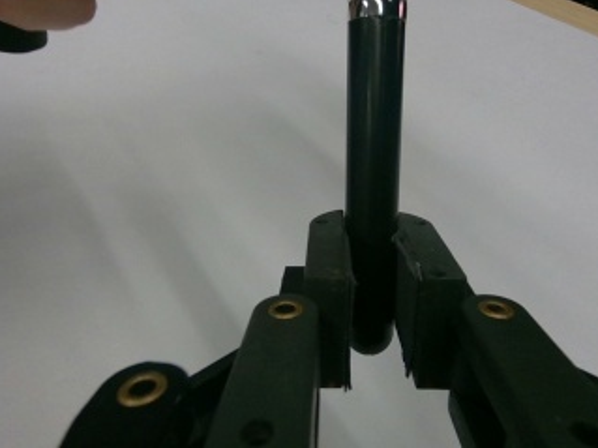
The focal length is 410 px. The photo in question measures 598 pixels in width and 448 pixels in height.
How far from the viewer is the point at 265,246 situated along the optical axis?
18.4 cm

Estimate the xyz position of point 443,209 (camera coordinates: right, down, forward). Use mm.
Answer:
(70, -7, 193)

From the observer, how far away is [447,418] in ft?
0.44

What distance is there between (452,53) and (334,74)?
91 mm

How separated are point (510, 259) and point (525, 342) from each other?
0.13 metres

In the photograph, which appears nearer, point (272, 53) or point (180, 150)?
point (180, 150)

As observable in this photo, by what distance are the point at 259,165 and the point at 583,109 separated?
0.20m

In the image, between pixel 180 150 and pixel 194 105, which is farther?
pixel 194 105

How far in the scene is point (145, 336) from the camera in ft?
0.52

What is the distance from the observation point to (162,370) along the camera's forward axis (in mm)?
63

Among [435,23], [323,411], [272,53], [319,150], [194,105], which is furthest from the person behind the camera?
[435,23]

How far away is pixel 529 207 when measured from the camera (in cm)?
19.1

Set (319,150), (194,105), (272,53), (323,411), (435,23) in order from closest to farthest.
1. (323,411)
2. (319,150)
3. (194,105)
4. (272,53)
5. (435,23)

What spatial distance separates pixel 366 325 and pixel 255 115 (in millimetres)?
181

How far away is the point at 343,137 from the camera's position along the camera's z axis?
0.752 ft

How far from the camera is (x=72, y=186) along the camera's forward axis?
8.36 inches

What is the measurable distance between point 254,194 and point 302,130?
0.06m

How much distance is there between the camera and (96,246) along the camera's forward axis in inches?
7.38

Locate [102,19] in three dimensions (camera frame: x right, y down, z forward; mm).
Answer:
(-152, -159, 328)

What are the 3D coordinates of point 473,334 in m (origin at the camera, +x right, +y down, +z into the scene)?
(0.028, 0.018, 0.064)

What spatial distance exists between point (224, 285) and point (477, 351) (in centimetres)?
12.5

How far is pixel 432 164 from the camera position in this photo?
0.698 feet

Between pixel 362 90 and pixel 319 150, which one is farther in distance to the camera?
pixel 319 150
